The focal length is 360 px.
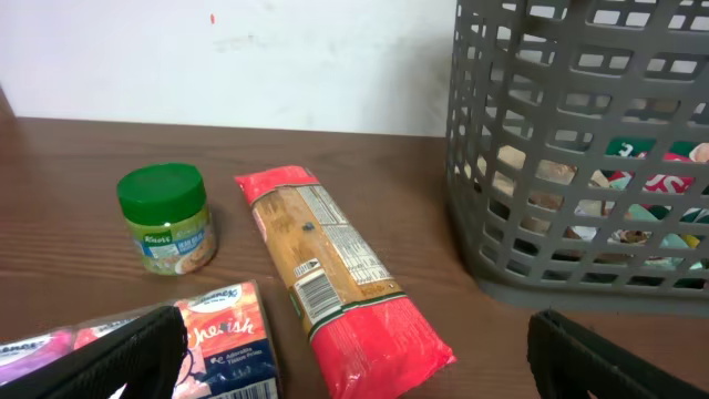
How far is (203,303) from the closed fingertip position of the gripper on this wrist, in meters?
0.174

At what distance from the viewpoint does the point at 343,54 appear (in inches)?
21.70

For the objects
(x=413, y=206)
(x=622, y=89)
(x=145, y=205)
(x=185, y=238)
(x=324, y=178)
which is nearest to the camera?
(x=622, y=89)

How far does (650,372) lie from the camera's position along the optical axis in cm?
6.1

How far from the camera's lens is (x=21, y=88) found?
0.580m

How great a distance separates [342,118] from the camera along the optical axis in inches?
23.89

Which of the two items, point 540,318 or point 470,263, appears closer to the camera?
point 540,318

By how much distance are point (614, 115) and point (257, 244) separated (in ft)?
1.018

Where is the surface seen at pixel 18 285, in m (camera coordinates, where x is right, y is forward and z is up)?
(-0.291, 0.306, -0.073)

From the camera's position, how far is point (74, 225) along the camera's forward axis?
1.232 feet

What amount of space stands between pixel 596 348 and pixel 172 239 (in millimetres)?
306

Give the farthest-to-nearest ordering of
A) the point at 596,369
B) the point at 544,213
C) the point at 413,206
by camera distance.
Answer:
the point at 413,206 → the point at 544,213 → the point at 596,369

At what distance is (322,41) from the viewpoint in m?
0.541

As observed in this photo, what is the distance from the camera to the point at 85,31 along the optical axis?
534 millimetres

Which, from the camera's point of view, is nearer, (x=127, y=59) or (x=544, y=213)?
(x=544, y=213)

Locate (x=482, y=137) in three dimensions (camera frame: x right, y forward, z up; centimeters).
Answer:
(10.0, 28.8, 5.0)

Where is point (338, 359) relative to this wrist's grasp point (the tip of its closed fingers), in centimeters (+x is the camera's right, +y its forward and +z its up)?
(-1.1, 13.9, -7.0)

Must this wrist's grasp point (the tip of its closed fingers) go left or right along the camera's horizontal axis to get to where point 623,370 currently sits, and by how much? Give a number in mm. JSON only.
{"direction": "right", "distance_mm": 47}

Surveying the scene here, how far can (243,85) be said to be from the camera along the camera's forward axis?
0.577 m

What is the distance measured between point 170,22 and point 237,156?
22.5cm

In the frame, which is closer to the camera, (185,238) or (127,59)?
(185,238)

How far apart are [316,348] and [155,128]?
0.511 m

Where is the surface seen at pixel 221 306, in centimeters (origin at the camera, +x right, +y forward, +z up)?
(-8.8, 23.2, -6.9)

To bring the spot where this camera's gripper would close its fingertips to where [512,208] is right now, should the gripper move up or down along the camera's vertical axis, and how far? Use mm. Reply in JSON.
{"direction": "up", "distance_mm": 27}

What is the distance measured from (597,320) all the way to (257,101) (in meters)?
0.538

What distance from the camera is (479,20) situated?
11.06 inches

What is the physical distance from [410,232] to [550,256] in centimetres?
15.1
